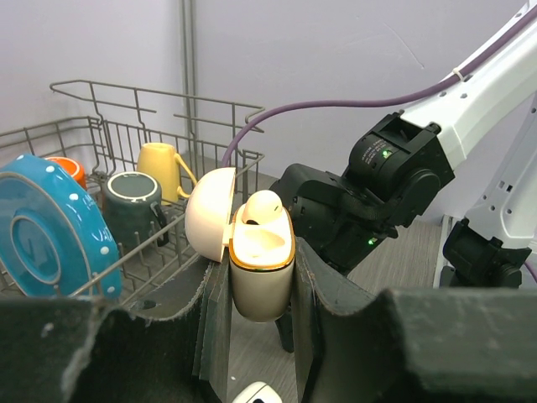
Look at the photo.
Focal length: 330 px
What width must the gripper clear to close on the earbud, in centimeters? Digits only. 1.3
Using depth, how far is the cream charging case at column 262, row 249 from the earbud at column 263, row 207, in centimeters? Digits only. 1.6
